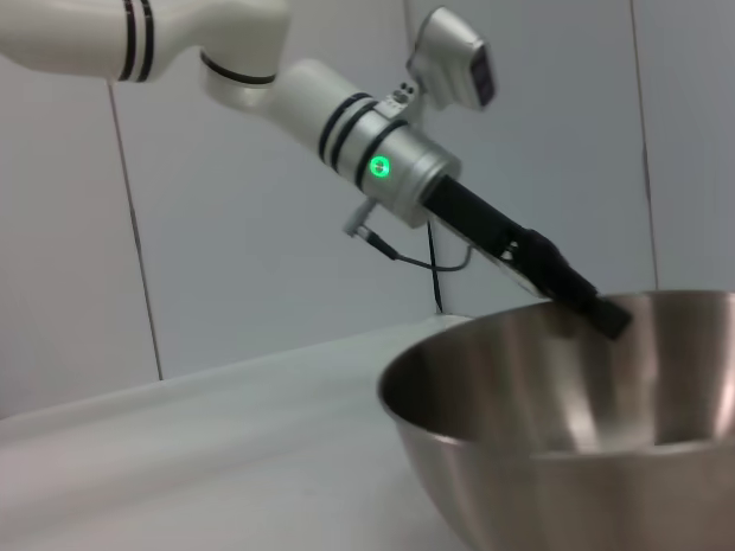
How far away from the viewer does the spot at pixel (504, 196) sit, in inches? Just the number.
32.6
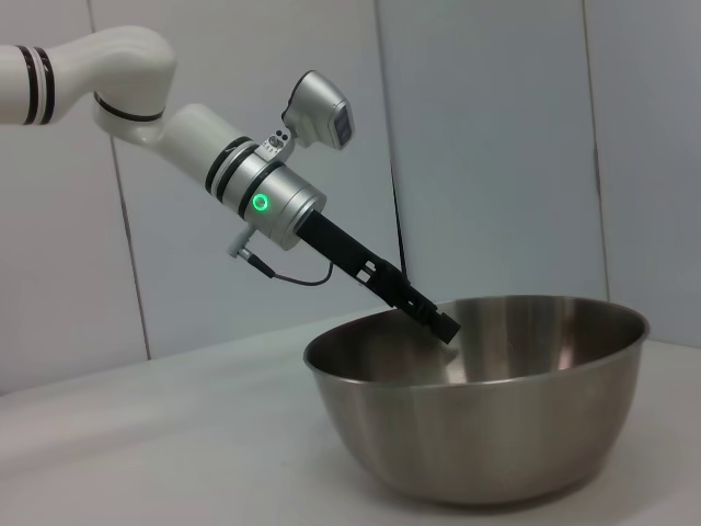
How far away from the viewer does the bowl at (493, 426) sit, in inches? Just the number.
13.8
